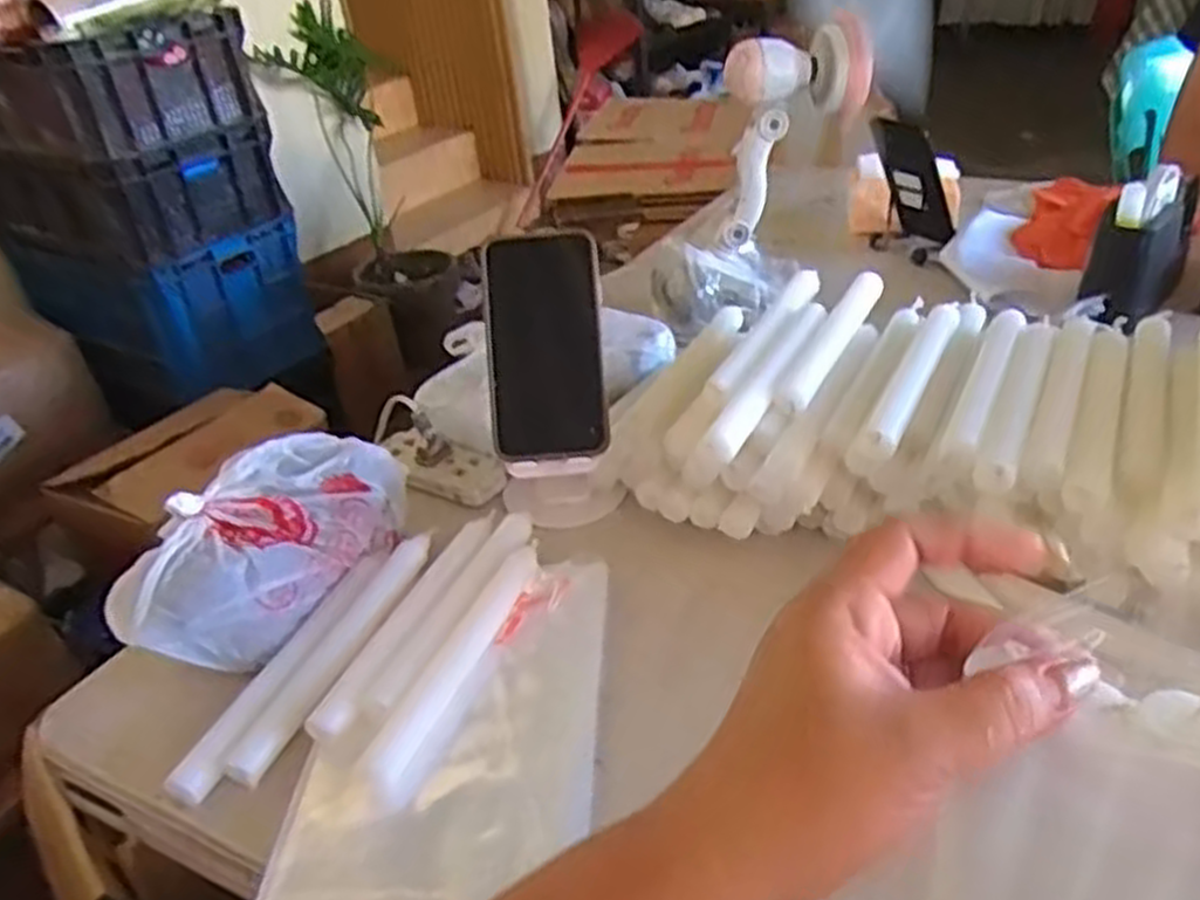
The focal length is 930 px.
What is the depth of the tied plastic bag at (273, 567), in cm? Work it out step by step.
Edge pixels: (146, 651), (362, 440)
True span across the line of sight ≈ 19.1 cm
Span in pixels = √((362 − 146)² + (651 − 440)²) = 302 px
Depth = focal length × true span ÷ span in pixels = 930 × 19.1 ÷ 302 = 58.8 cm
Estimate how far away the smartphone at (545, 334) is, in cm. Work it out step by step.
Edge pixels: (536, 232), (552, 462)
True span across the line of sight ≈ 15.9 cm
Span in pixels = √((552 − 536)² + (462 − 232)²) = 231 px
Depth = focal length × true span ÷ span in pixels = 930 × 15.9 ÷ 231 = 64.0 cm
